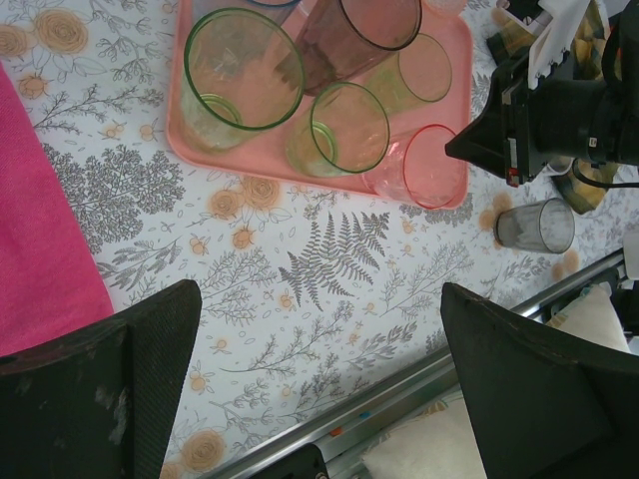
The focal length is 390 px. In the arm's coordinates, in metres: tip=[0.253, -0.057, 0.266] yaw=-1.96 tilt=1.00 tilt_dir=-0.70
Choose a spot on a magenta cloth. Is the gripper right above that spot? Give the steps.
Magenta cloth: at (54, 293)
Spot straight below the gripper: (209, 274)
Offset right in the image: about -0.126 m
Offset up in the image: about -0.014 m
Image right, in the arm's axes = (cos(yaw), sin(yaw)) = (cos(-1.96), sin(-1.96)) = (-0.379, -0.925)
Image up, in the arm's axes = (-sin(yaw), cos(yaw)) = (0.925, -0.379)
Move = offset right * image right + offset up * image up = -0.126 * (-0.379, -0.925) + (-0.014) * (0.925, -0.379) = (0.035, 0.122) m
Target = tip + move = (0.253, -0.057) + (0.035, 0.122) = (0.288, 0.065) m
Length of the move = sqrt(0.035^2 + 0.122^2) = 0.127 m
Lined up (within 0.02 m)? 0.127 >= 0.02, so no
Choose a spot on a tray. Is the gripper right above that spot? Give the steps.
Tray: at (261, 157)
Spot straight below the gripper: (209, 274)
Offset right in the image: about 0.049 m
Offset up in the image: about 0.122 m
Image right, in the arm's axes = (cos(yaw), sin(yaw)) = (cos(-1.96), sin(-1.96)) = (-0.379, -0.925)
Image up, in the arm's axes = (-sin(yaw), cos(yaw)) = (0.925, -0.379)
Move = offset right * image right + offset up * image up = 0.049 * (-0.379, -0.925) + 0.122 * (0.925, -0.379) = (0.094, -0.092) m
Target = tip + move = (0.253, -0.057) + (0.094, -0.092) = (0.347, -0.149) m
Length of the move = sqrt(0.094^2 + (-0.092)^2) = 0.132 m
Lined up (within 0.02 m)? 0.132 >= 0.02, so no
